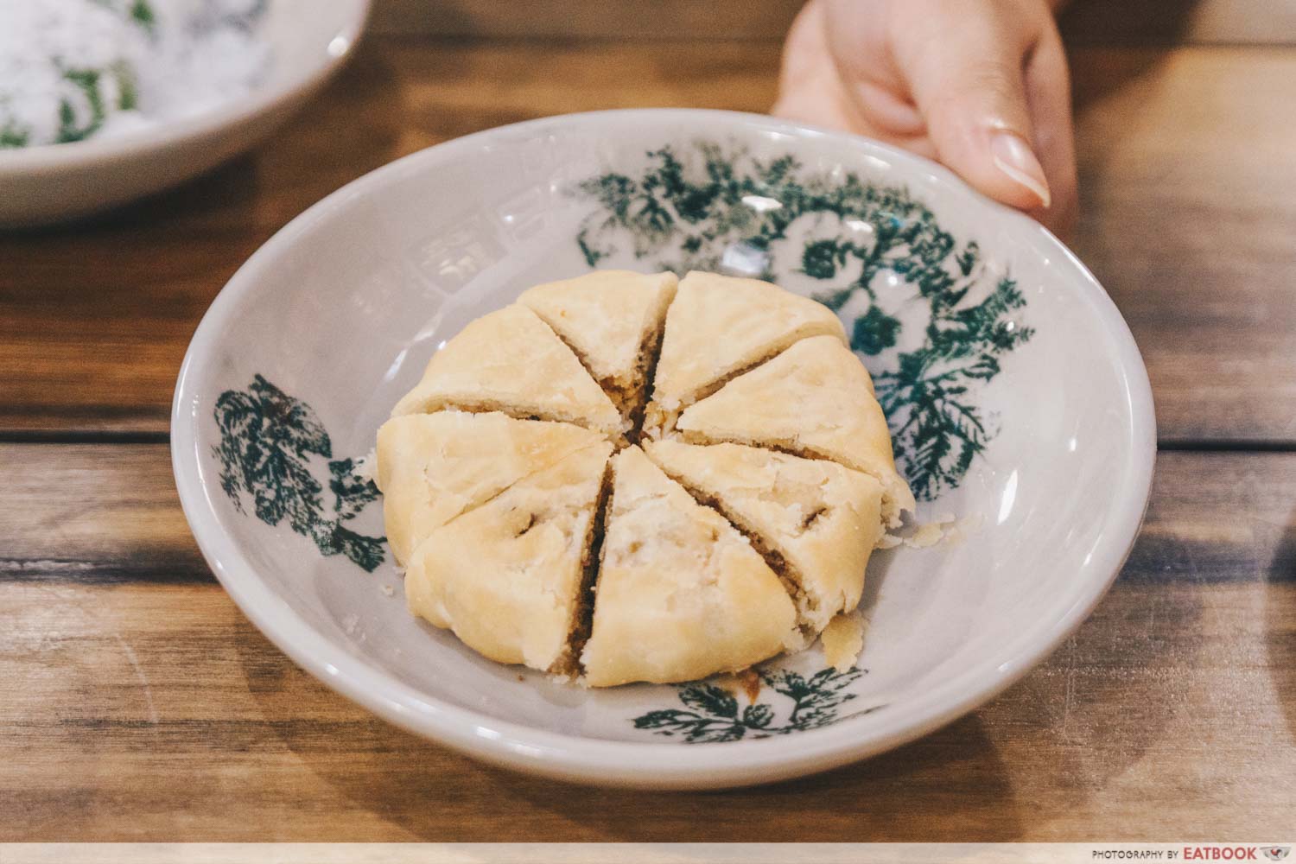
pixel (729,139) camera depth = 312 mm
the pastry wedge at (676,587) camera depth = 233 mm
the round pastry at (642,477) camera depth = 252 mm
pixel (330,730) camera depth = 232 mm
pixel (288,688) camera depth = 238 mm
pixel (419,713) camera depth = 202 mm
